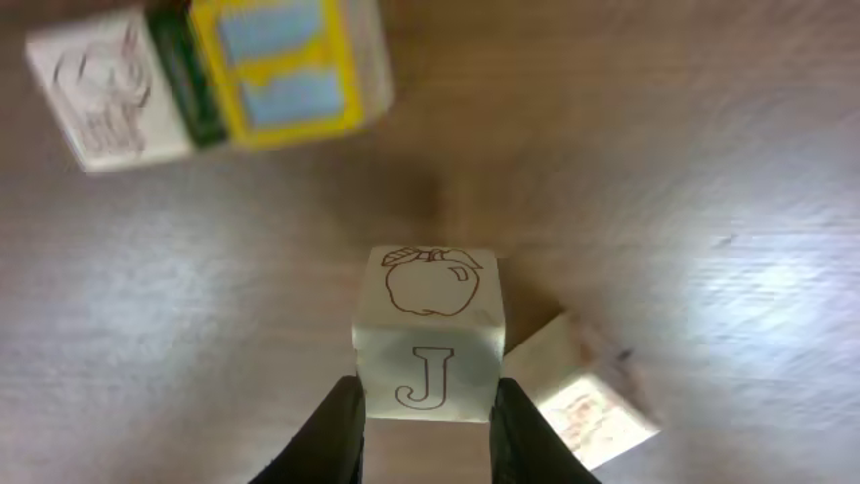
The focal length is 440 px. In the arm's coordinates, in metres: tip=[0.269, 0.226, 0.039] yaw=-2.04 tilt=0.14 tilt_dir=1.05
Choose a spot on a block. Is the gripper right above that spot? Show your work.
Block: at (427, 323)
Where the gripper would land: (425, 400)
Gap right in the image ≈ 0.002 m
Gap up in the image ≈ 0.023 m
Image right, in the arm's axes = (cos(yaw), sin(yaw)) = (cos(-2.04), sin(-2.04)) = (-0.452, -0.892)
Image up, in the arm's axes = (-sin(yaw), cos(yaw)) = (0.892, -0.452)
Move = gap right × image right + gap up × image up = 0.002 × (-0.452, -0.892) + 0.023 × (0.892, -0.452) = (0.020, -0.012) m
Target = tip + move = (0.269, 0.226) + (0.020, -0.012) = (0.289, 0.214) m
Length of the move = √(0.020² + (-0.012)²) = 0.023 m
Lined up (within 0.02 m)? 0.023 ≥ 0.02, so no
